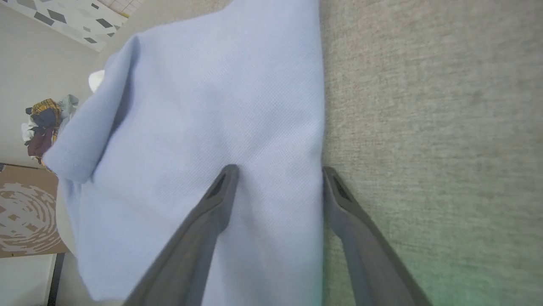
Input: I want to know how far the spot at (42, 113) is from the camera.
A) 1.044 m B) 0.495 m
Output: A
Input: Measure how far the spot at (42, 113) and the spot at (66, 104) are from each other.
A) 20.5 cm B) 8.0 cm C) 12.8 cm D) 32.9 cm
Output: C
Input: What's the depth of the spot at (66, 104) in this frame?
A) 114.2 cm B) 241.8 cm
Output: A
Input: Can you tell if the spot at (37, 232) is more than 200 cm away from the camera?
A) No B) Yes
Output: A
